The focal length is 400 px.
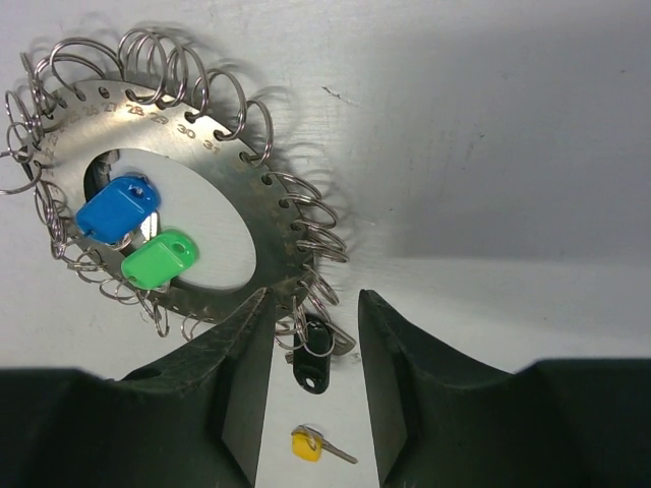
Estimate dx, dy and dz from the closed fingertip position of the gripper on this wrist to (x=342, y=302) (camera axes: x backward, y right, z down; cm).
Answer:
(-4.2, 1.2, 1.0)

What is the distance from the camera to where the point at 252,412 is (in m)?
0.10

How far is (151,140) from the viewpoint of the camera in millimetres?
156

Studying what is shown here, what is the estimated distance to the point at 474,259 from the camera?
0.15 metres

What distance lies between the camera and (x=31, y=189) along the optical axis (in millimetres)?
212

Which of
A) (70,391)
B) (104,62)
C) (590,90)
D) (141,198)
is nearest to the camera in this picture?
(70,391)

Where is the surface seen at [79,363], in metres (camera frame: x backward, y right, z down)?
(-0.367, -0.225, 0.112)

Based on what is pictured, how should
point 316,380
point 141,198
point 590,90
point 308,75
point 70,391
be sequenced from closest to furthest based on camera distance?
point 70,391
point 590,90
point 308,75
point 141,198
point 316,380

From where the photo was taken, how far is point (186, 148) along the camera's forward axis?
0.503 feet

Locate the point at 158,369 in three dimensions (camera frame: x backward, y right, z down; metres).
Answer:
(-0.072, -0.030, 0.023)

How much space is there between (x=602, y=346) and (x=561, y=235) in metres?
0.06

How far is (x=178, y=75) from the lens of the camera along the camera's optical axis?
0.14 metres

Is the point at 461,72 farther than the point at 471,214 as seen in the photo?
No

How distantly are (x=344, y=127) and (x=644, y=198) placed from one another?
0.09 metres

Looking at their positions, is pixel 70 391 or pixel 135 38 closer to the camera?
pixel 70 391

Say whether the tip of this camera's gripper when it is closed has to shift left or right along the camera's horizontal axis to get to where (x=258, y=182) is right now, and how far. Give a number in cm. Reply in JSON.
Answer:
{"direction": "left", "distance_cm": 2.2}

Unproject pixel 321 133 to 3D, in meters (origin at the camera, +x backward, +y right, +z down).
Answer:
(-0.137, -0.001, -0.037)

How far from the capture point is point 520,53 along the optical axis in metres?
0.10

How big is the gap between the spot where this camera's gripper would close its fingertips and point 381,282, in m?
0.04

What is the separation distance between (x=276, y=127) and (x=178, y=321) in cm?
16.4

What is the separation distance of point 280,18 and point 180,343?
0.733 ft

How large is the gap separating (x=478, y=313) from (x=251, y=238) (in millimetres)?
104

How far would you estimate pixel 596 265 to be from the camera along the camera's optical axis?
0.14m

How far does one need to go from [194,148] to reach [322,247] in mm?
63

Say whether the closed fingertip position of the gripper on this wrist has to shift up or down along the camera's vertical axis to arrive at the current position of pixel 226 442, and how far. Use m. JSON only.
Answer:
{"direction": "down", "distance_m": 0.018}

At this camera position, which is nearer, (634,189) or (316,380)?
(634,189)

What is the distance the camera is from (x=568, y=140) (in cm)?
11.4
